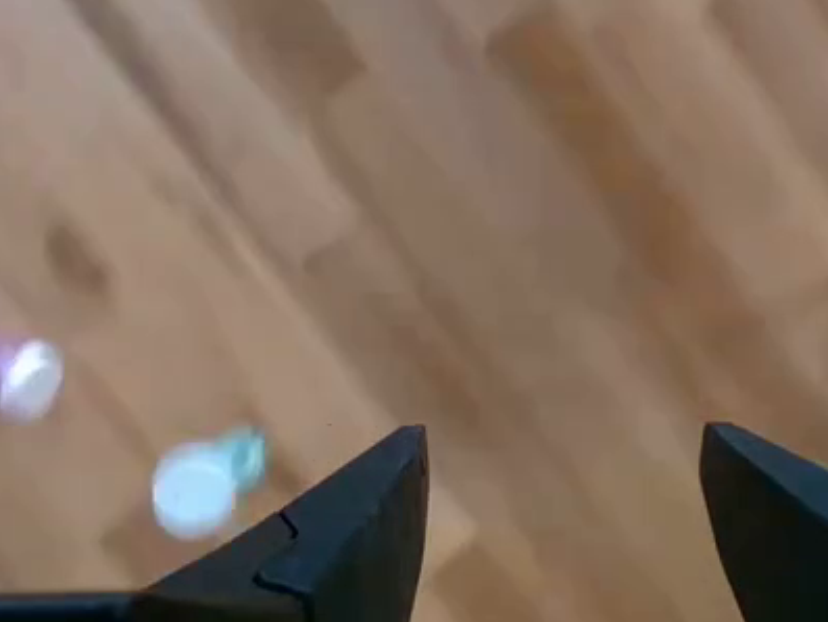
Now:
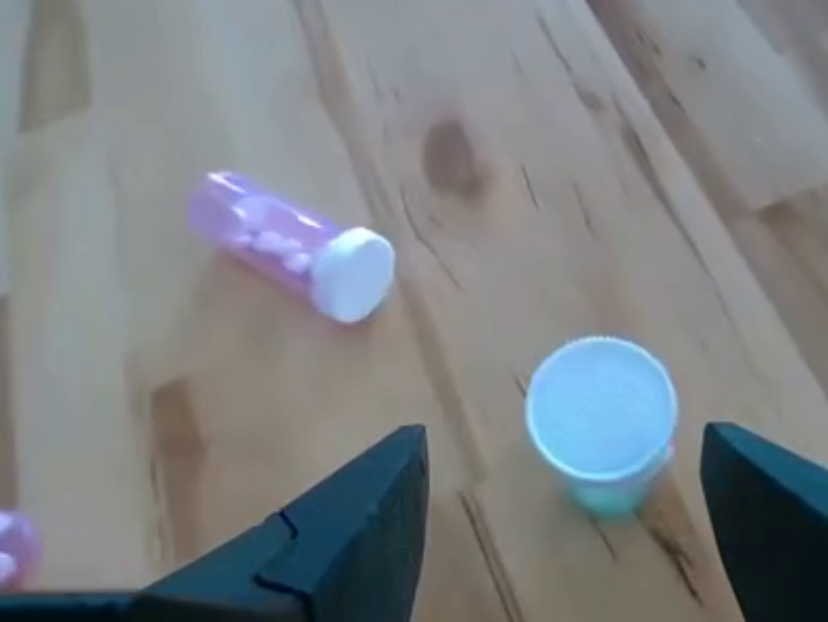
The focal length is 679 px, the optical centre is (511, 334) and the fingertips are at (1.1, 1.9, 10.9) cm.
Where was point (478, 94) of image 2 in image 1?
[74, 198]
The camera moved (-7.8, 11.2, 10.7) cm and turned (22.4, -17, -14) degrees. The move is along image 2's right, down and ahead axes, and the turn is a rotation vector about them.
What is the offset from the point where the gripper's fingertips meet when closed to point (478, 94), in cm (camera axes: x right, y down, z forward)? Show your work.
In image 1: (74, 198)
Lens distortion: small
Corrected for the turn = (74, 198) rotated by (-22.4, 17, 14) degrees = (333, 401)
Shift in y = 401 - 94 = 307 px
Pixels from centre = 401 - 334 = 67 px
Depth = (focal length * move down - pixels from centre * move ahead) / shift = (679 * 11.2 - 67 * 10.7) / 307 = (7604.8 - 716.9) / 307 = 6887.9 / 307 = 22.4 cm
Right of the camera = (x - centre x) * depth / focal length = (478 - 511) * 22.4 / 679 = -1.1 cm
Down from the camera = (y - centre y) * depth / focal length = (94 - 334) * 22.4 / 679 = -7.9 cm
Offset = (right, down, depth) - fingertips = (-1.1, -7.9, 22.4) - (1.1, 1.9, 10.9) = (-2.2, -9.8, 11.5) cm
Between the fingers? no
